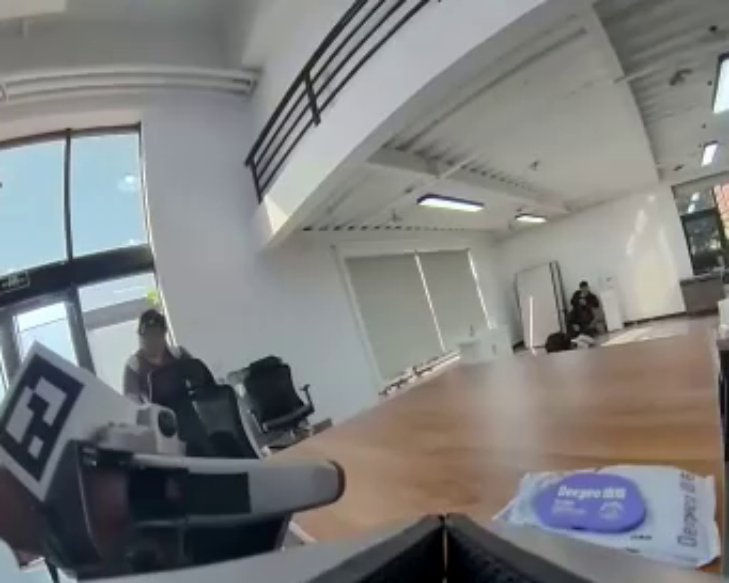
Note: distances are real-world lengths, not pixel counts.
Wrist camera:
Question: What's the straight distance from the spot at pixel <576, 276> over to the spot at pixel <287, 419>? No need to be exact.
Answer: Roughly 19 ft in a straight line.

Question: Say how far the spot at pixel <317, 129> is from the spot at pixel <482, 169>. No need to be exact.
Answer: Roughly 7 ft in a straight line.

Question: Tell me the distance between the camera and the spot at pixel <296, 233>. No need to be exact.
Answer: I'd estimate 15 ft.

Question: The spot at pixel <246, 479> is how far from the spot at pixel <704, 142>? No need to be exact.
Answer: That's roughly 20 ft.

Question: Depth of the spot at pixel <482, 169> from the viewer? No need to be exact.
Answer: Around 13 ft.

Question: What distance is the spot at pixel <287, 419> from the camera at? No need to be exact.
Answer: 10 ft, roughly.

